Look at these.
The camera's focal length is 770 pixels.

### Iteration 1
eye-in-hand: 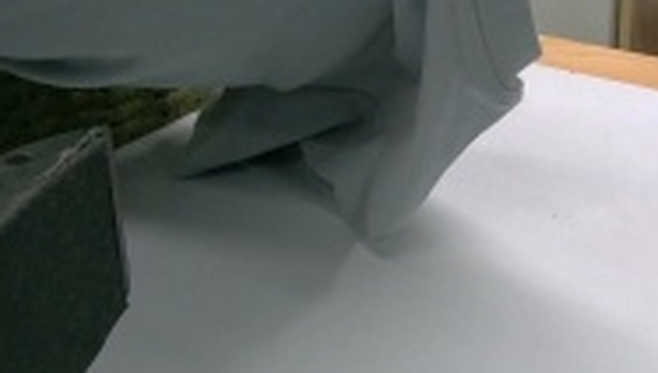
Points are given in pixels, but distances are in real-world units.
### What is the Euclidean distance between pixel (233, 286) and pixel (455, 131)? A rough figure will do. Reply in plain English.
The distance of pixel (233, 286) from pixel (455, 131) is about 0.12 m.

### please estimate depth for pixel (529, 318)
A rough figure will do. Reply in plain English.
Judging by eye, pixel (529, 318) is 0.29 m from the camera.

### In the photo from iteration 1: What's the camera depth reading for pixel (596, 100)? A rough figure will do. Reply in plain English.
The image puts pixel (596, 100) at a depth of 0.44 m.

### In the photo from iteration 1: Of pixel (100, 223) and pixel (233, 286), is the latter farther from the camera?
Yes.


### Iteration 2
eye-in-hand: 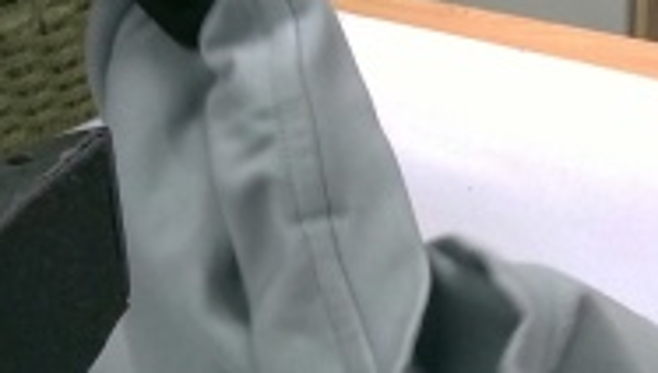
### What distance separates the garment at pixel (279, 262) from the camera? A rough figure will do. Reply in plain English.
Along the camera's viewing axis, the garment at pixel (279, 262) is 0.18 m out.

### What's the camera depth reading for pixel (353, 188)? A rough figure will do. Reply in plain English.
Pixel (353, 188) is at a depth of 0.18 m.

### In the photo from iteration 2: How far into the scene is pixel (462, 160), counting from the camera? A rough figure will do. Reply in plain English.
The depth of pixel (462, 160) is 0.38 m.

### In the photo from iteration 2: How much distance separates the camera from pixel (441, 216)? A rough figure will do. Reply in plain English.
The distance between the lens and pixel (441, 216) is 0.35 m.

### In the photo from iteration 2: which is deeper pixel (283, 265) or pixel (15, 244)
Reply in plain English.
Ranking pixel (283, 265) and pixel (15, 244) by depth, the farther comes out as pixel (283, 265).

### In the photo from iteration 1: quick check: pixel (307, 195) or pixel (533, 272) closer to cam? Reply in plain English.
Of the two, pixel (307, 195) and pixel (533, 272), the one nearest the camera is pixel (533, 272).

